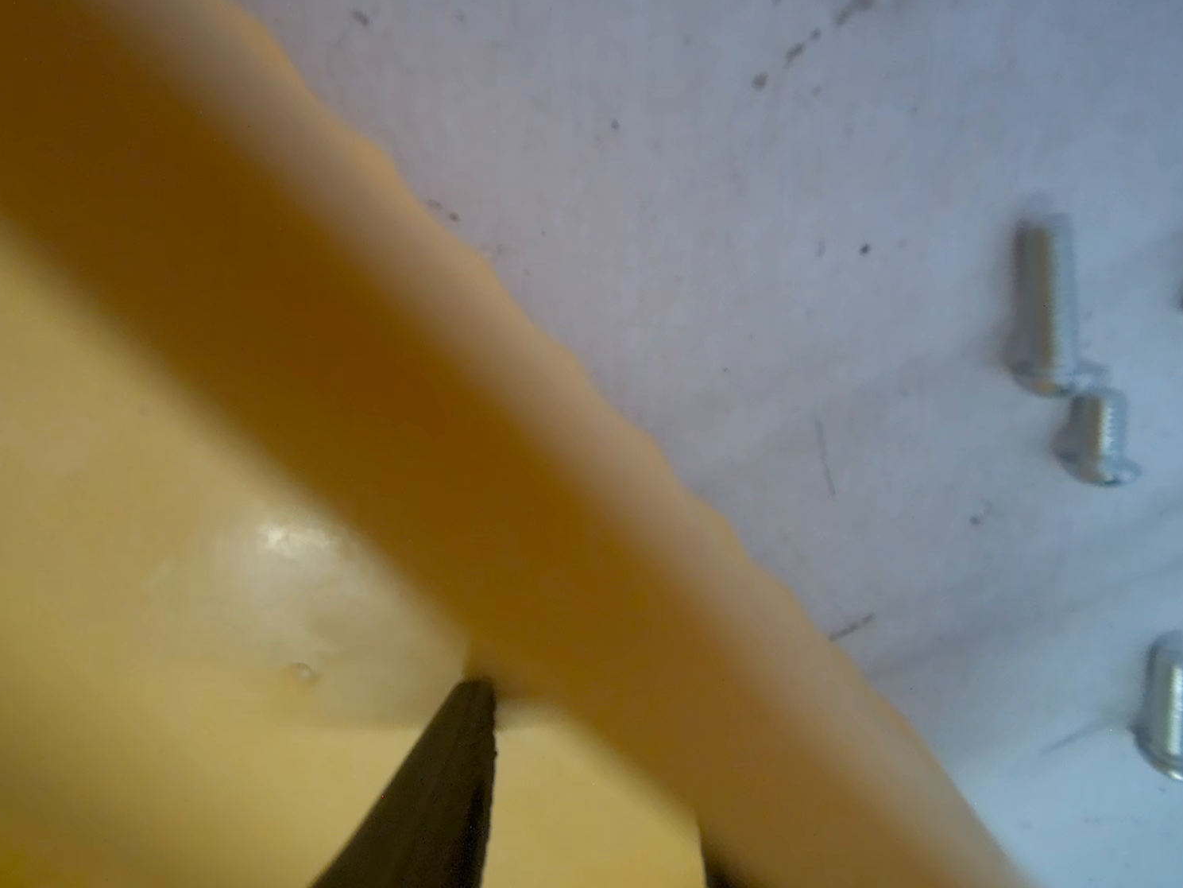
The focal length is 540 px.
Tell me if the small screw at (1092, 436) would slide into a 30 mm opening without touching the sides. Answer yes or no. Yes
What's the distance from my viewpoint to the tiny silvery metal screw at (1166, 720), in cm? Approximately 10.7 cm
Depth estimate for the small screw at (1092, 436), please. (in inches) Approximately 3.6 in
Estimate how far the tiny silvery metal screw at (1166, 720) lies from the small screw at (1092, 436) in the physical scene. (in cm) Approximately 6.5 cm
